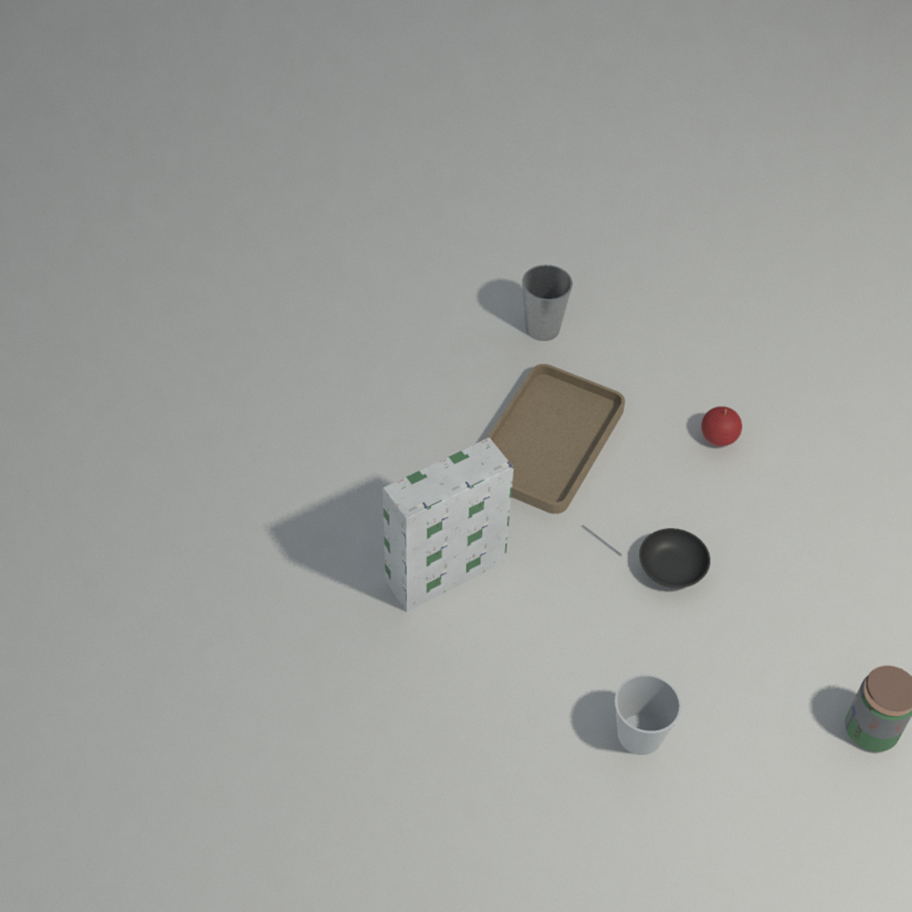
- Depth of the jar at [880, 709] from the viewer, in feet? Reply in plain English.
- The camera is separated from the jar at [880, 709] by 6.0 feet.
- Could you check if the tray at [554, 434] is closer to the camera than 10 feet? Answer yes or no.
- Yes.
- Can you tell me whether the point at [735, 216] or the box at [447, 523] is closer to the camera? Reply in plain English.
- Depth-wise, of the point at [735, 216] and the box at [447, 523], the nearer is the box at [447, 523].
